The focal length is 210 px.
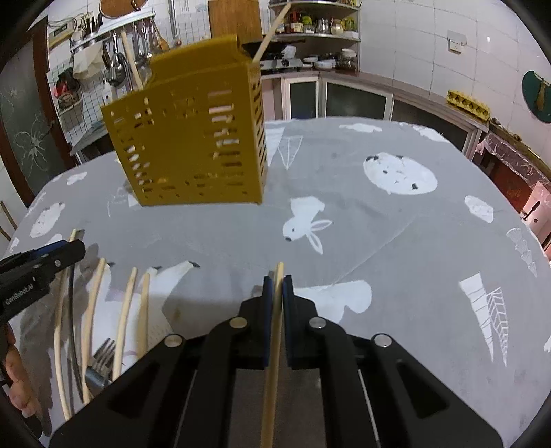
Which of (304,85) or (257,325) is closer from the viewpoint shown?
(257,325)

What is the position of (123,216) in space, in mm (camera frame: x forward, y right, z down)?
(206, -184, -12)

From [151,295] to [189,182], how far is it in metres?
0.112

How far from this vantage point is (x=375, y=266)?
0.487ft

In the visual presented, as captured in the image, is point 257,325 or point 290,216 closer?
point 257,325

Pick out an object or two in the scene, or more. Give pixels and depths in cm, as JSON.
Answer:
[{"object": "gray desk", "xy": [396, 241], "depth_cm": 16.2}, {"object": "yellow holder", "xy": [193, 138], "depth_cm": 16.0}]

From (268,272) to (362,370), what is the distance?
0.101 metres

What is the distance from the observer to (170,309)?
132 mm

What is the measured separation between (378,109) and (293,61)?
2.050ft

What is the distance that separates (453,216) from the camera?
0.177 metres

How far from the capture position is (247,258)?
16.2 cm

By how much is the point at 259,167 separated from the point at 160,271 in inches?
4.98

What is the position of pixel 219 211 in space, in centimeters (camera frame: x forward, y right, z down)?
(20.0, -5.4, -1.4)

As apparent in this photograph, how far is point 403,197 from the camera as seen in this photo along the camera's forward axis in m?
0.199

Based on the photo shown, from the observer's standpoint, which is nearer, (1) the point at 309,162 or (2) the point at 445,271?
(2) the point at 445,271

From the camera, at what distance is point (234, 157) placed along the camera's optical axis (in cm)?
17.4

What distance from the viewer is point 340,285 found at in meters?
0.141

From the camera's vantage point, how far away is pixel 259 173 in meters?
0.189
